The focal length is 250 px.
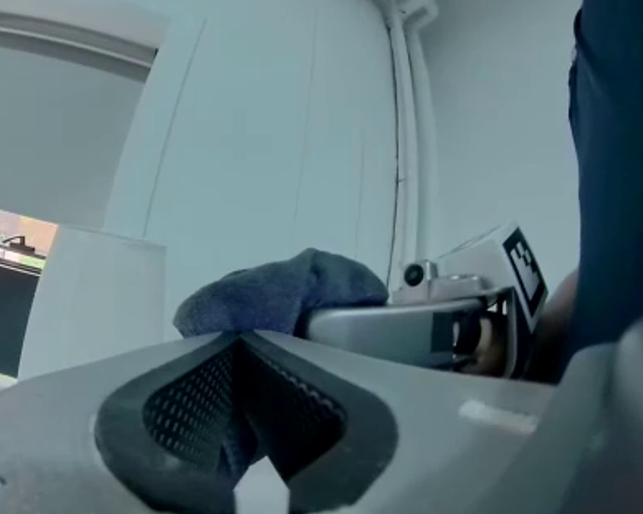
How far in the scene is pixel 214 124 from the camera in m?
0.588

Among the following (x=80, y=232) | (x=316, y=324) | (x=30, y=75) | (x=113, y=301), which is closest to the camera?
(x=316, y=324)

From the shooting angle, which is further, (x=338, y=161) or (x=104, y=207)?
(x=338, y=161)

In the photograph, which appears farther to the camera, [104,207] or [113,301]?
[104,207]

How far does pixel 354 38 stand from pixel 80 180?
4.548 feet

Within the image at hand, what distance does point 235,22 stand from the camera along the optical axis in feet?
1.923

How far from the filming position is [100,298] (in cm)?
15.5

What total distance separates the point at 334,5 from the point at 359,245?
121.0 cm

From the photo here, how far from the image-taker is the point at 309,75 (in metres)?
0.816

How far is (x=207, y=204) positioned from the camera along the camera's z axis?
1.976 feet

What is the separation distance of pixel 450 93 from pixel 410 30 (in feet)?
2.042

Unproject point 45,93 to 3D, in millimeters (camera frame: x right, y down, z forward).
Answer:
(-824, -488, 349)

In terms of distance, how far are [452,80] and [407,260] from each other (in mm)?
1110

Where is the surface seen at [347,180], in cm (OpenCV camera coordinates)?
(11.0, -29.1, 96.2)

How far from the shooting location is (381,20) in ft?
3.928

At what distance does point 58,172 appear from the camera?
1.439 ft

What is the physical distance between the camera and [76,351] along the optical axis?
0.144 m
